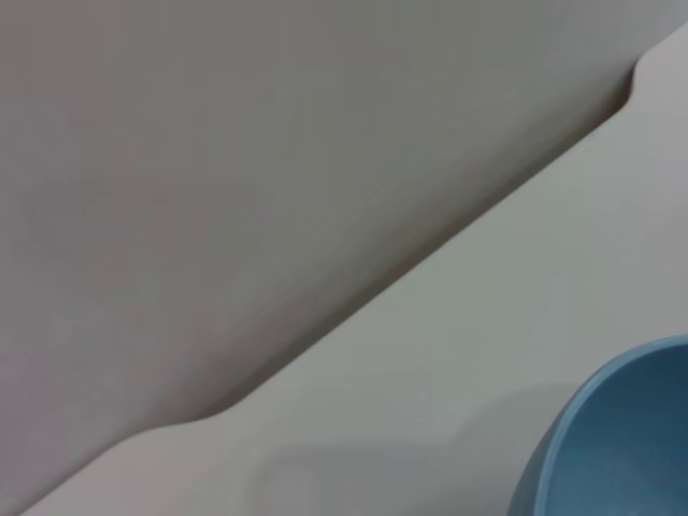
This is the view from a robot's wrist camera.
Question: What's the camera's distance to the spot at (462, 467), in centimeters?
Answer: 29.6 centimeters

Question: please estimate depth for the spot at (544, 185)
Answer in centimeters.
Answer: 39.2 centimeters

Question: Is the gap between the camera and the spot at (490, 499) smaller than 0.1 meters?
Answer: No

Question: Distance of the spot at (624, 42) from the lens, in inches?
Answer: 16.8 inches

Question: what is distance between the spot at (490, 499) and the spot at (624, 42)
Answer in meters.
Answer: 0.307 meters

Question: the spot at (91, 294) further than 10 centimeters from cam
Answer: Yes

